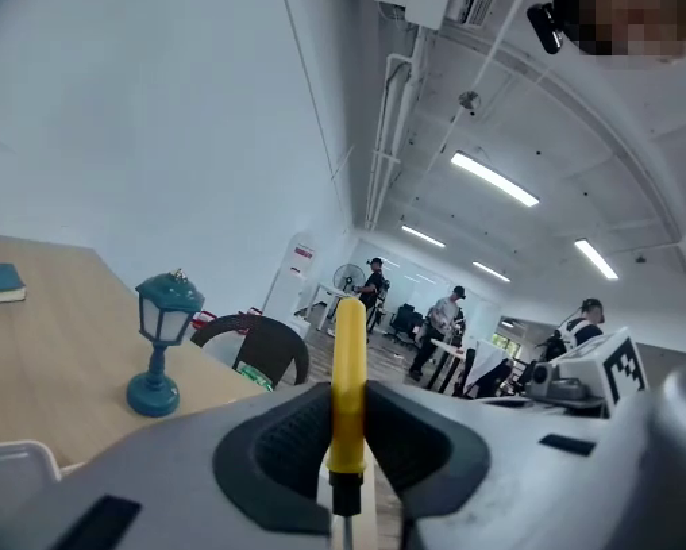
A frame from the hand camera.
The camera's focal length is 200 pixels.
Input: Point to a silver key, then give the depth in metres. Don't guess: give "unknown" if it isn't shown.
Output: unknown
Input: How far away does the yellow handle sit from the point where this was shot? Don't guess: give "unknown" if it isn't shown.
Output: approx. 0.10m
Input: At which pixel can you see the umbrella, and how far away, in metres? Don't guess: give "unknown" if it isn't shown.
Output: unknown
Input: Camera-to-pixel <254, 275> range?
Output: approx. 1.70m
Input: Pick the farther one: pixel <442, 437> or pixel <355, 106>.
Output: pixel <355, 106>
